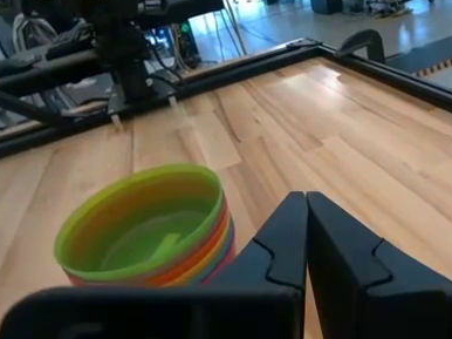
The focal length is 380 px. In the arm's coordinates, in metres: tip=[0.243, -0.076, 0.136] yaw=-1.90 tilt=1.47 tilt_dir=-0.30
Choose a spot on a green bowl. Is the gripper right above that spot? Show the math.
Green bowl: pixel (142, 224)
Spot straight below the gripper: below the image
Offset right in the image ≈ -0.148 m
Offset up in the image ≈ 0.162 m
Image right, in the arm's axes = (cos(yaw), sin(yaw)) = (cos(-1.90), sin(-1.90)) = (-0.323, -0.946)
Image up, in the arm's axes = (-sin(yaw), cos(yaw)) = (0.946, -0.323)
Move = offset right · image right + offset up · image up = -0.148 · (-0.323, -0.946) + 0.162 · (0.946, -0.323) = (0.201, 0.088) m
Target = tip + move = (0.243, -0.076) + (0.201, 0.088) = (0.444, 0.012) m
Distance to move = √(0.201² + 0.088²) = 0.219 m
Lined up (within 0.02 m)? 0.219 ≥ 0.02, so no
